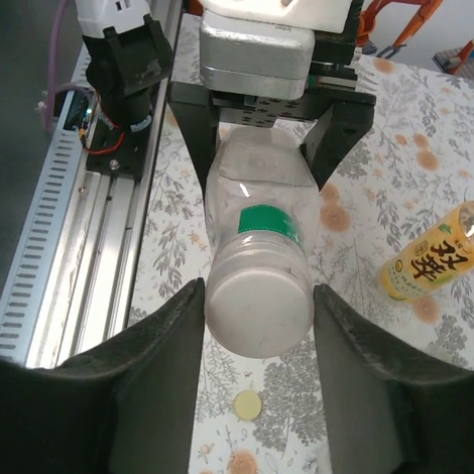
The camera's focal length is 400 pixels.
[INFO] distance from fingertips to the white cap at pixel (260, 308): 0.5 inches
